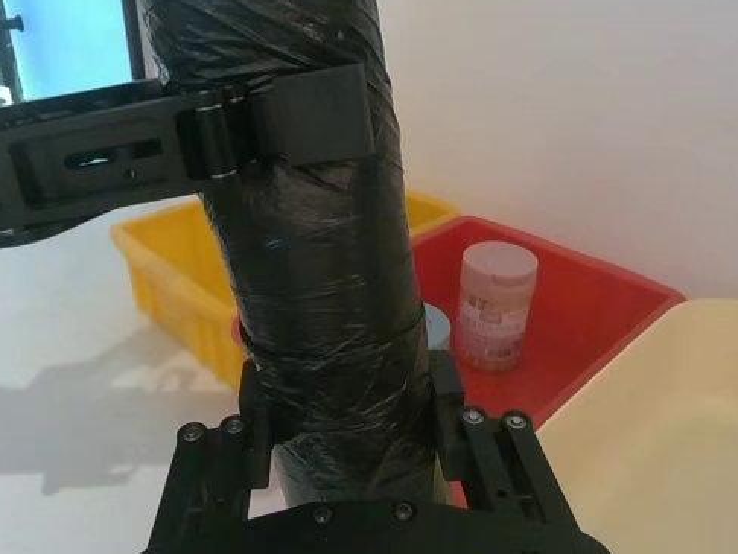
Edge to edge, the bottle @ (498, 280) spans 44mm.
The range from the camera to the bottle @ (498, 280) is 378mm.
Measured end to end, the bottle @ (498, 280) is approximately 86mm.
